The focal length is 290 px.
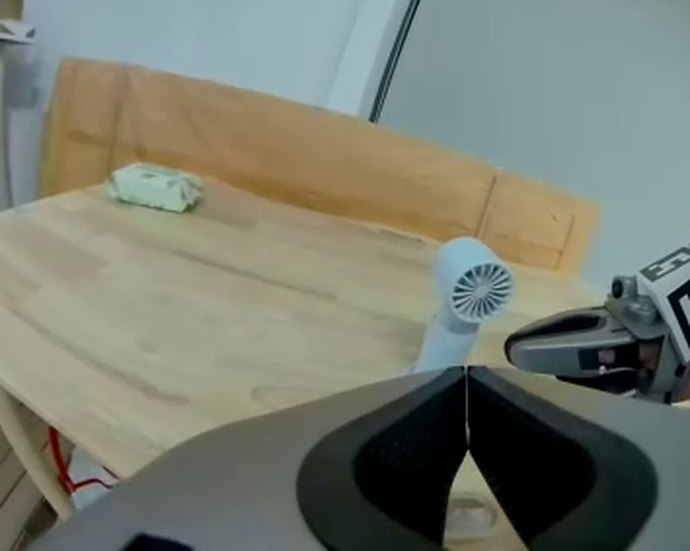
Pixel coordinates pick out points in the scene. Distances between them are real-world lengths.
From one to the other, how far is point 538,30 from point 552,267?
0.93 metres

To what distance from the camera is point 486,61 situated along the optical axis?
0.81 metres

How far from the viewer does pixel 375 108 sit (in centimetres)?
96.4

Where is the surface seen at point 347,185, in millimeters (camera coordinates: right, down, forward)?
(0, -245, 811)

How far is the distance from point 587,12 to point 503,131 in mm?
659

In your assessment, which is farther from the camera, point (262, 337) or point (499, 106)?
point (499, 106)

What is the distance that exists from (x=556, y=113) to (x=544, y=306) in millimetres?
834

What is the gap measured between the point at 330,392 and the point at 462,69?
3.580 feet

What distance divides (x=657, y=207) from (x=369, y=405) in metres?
1.65

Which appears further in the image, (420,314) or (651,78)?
(651,78)

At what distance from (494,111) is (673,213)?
111.5 centimetres

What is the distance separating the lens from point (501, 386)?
3.37 inches

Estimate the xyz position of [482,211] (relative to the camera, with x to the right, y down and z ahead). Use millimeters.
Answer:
(395, -186, 783)

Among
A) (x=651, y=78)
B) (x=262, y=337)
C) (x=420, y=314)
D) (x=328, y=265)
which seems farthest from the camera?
(x=651, y=78)

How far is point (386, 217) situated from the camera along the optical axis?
0.83 metres

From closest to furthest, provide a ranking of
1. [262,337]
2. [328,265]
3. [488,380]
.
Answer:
[488,380], [262,337], [328,265]

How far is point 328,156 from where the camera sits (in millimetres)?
790

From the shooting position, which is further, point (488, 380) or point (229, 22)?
point (229, 22)

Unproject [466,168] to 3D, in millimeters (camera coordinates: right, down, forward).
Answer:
(330, -303, 741)

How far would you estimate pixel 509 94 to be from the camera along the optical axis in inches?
32.78

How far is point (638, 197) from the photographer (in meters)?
0.85

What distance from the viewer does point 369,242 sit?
27.71 inches

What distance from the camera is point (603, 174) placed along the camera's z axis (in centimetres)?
85.6
